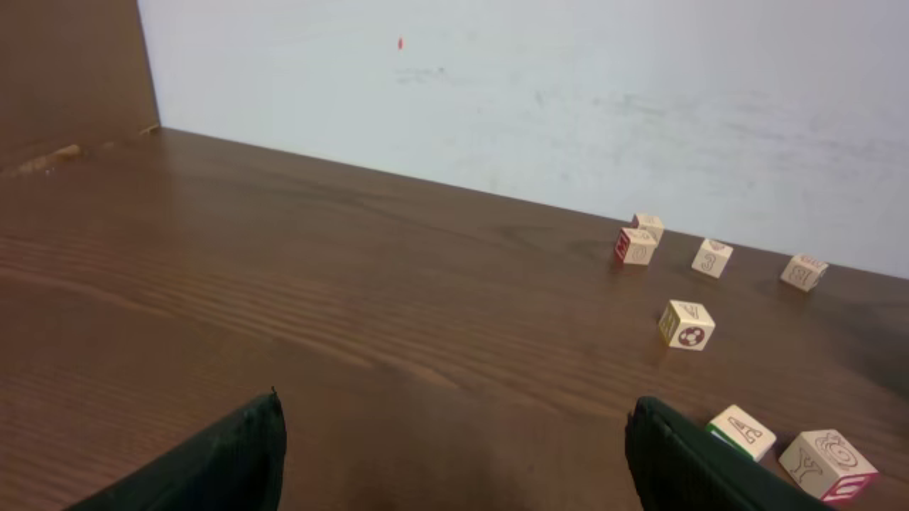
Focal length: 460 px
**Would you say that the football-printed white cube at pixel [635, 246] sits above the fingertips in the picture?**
Yes.

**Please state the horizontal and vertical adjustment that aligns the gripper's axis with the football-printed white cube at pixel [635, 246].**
Right 189 mm, then down 135 mm.

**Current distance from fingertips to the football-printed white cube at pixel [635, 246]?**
442 mm.

